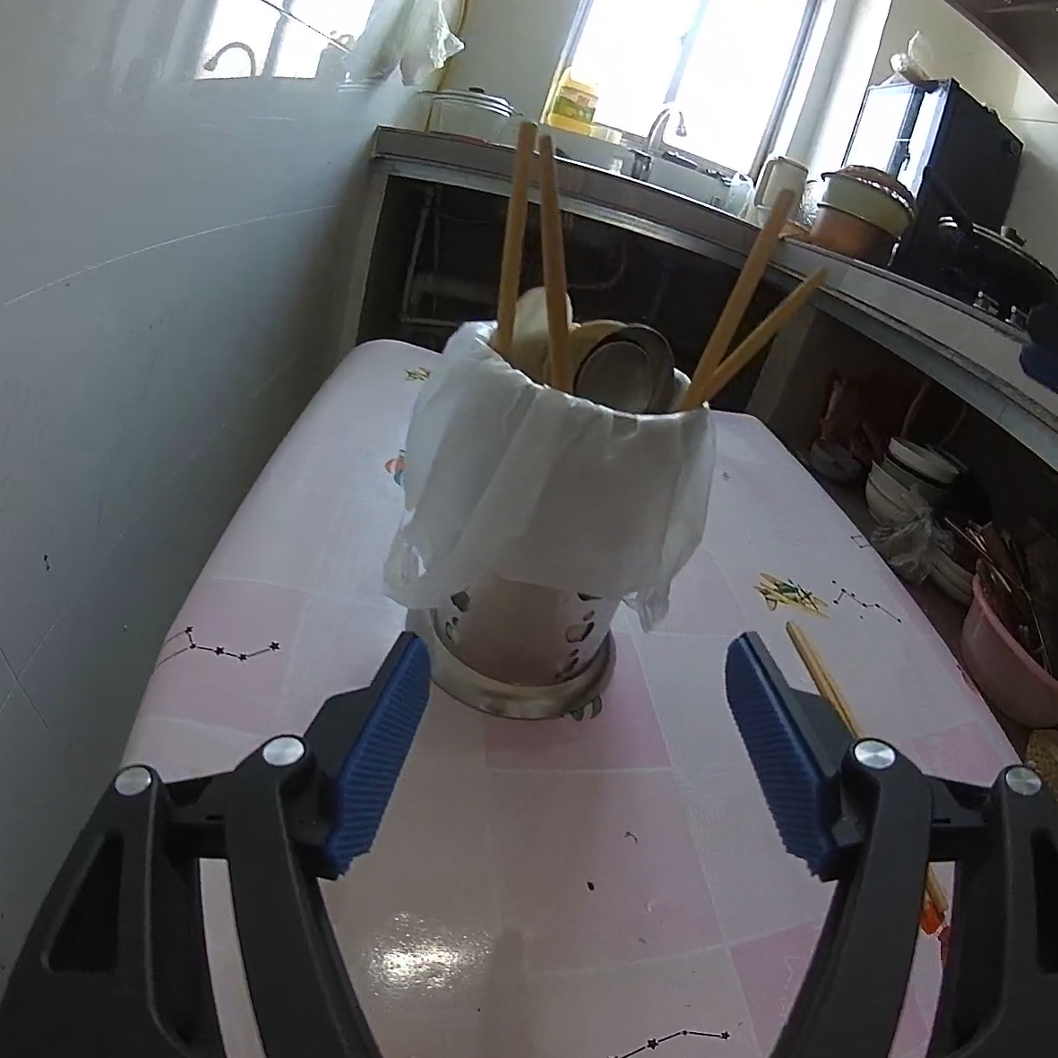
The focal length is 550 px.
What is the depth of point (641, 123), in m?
1.503
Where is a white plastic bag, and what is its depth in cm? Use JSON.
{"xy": [528, 483], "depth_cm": 19.0}
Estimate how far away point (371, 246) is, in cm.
113.0
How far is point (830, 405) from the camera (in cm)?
110.5
